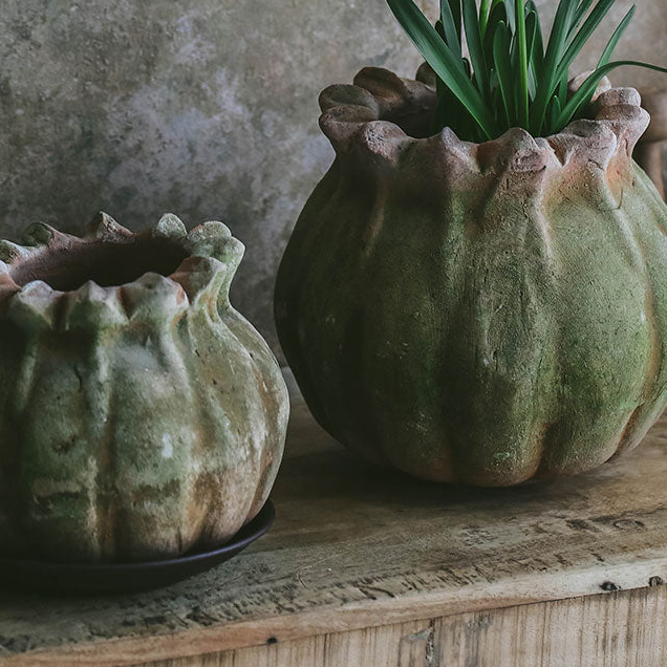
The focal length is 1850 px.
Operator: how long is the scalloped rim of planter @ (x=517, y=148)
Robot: 146 mm
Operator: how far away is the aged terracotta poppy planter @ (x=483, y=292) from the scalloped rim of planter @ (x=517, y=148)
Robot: 65 mm
